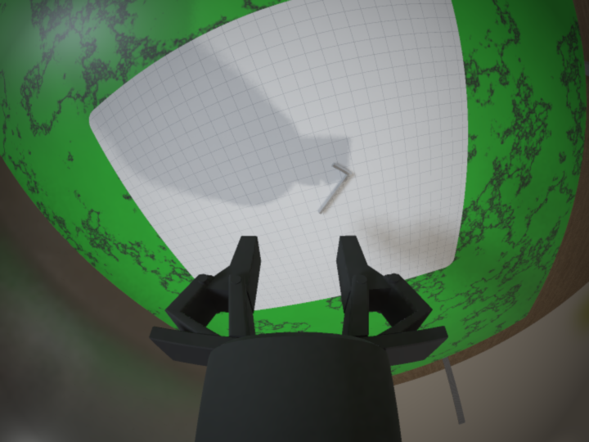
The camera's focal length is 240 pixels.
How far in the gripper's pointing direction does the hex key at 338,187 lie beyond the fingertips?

The hex key at 338,187 is 6.5 cm ahead.

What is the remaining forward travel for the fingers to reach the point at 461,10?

About 7.1 cm along the axis.

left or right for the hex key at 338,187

That's right.

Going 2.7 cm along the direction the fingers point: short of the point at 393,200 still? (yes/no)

Yes

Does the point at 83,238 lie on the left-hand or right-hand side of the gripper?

left

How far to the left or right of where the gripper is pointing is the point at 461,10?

About 11.1 cm right, I think.

